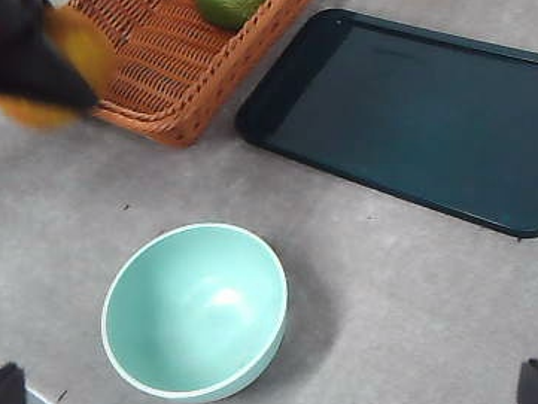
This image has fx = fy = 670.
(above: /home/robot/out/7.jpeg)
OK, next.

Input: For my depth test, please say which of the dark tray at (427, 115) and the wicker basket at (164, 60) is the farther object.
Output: the wicker basket
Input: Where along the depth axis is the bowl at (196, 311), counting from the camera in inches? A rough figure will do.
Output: ~18 inches
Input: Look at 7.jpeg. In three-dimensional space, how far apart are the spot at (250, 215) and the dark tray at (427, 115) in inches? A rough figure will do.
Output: ~6 inches
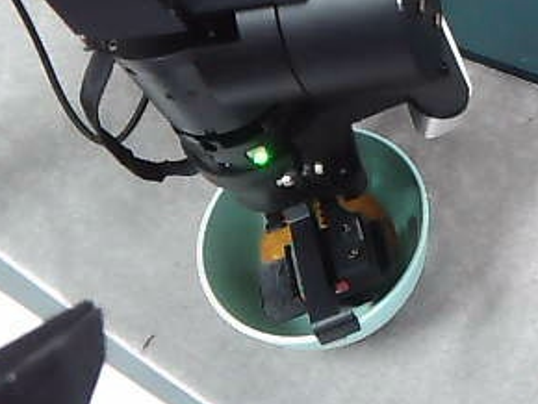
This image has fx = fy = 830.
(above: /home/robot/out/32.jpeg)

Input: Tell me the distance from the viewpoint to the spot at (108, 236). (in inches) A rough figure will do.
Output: ~21 inches
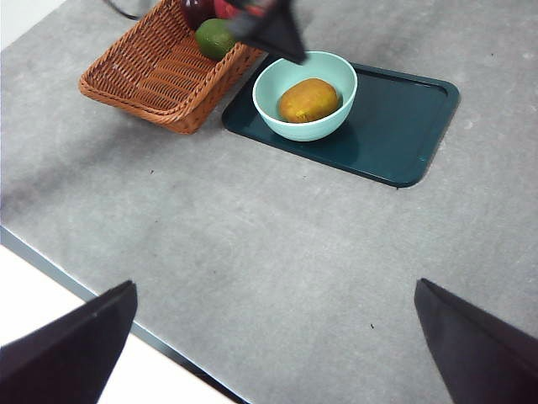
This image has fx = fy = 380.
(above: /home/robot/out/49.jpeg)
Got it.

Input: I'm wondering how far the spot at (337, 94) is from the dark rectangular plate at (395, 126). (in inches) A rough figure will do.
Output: ~3 inches
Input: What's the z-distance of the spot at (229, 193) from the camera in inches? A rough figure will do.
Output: ~18 inches
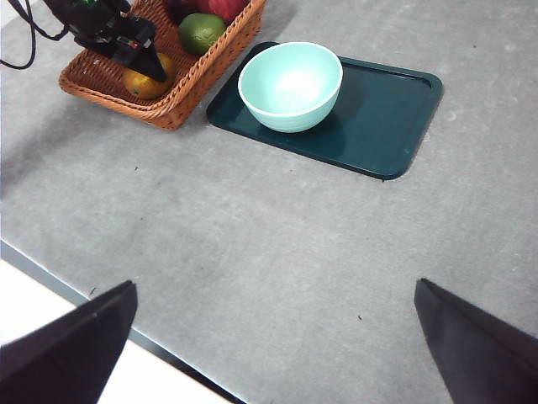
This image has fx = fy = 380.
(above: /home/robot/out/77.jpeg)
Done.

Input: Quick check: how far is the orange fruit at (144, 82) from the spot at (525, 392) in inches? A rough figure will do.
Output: ~20 inches
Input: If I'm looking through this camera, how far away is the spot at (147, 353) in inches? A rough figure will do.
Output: ~14 inches
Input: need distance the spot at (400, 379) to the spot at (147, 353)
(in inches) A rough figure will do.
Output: ~9 inches
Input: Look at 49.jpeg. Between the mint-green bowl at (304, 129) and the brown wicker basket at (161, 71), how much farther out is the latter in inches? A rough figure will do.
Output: ~6 inches
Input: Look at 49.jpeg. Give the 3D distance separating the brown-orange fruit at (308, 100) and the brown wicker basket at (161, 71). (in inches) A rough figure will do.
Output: ~10 inches
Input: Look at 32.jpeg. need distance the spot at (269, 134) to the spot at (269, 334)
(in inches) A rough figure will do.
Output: ~5 inches
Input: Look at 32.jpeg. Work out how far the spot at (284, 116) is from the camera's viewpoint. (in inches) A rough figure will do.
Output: ~13 inches
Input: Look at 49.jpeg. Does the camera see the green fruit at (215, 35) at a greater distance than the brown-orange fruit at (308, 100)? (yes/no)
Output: yes
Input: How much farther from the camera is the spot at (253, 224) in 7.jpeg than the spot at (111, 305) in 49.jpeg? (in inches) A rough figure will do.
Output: 16 inches
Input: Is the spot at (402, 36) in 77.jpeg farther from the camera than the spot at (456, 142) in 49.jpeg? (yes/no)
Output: yes
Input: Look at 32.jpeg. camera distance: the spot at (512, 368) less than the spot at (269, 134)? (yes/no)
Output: no
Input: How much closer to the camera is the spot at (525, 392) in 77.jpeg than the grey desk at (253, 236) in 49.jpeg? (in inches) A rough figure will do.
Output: 13 inches
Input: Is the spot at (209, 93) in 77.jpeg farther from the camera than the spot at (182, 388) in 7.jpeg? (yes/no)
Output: yes
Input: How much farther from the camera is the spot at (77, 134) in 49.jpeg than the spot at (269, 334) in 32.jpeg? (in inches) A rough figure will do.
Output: 6 inches
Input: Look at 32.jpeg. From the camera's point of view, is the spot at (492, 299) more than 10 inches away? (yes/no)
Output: yes
